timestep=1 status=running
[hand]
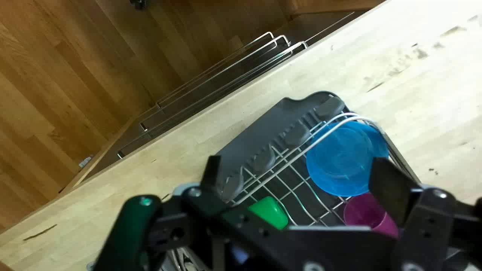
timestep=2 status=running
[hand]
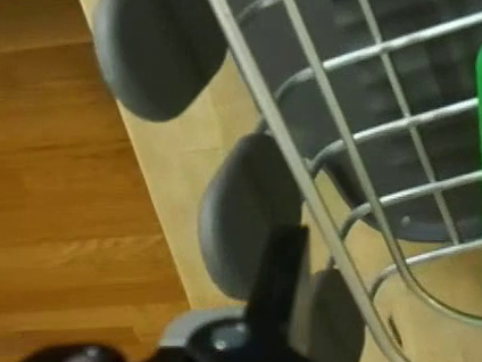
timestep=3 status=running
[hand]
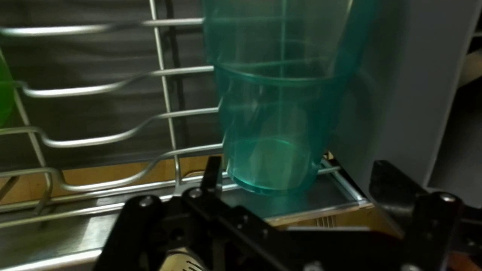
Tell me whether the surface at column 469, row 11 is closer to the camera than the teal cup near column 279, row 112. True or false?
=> true
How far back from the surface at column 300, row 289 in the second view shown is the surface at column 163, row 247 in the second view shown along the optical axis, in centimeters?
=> 155.7 centimetres
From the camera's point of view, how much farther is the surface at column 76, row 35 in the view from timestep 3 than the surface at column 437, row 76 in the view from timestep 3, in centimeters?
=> 6.2 centimetres
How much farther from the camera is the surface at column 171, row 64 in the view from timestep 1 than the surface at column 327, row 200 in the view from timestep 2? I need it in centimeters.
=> 94.6 centimetres
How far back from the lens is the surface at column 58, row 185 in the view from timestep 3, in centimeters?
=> 19.9 centimetres
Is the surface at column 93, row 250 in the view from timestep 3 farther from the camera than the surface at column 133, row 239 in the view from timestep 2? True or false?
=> false
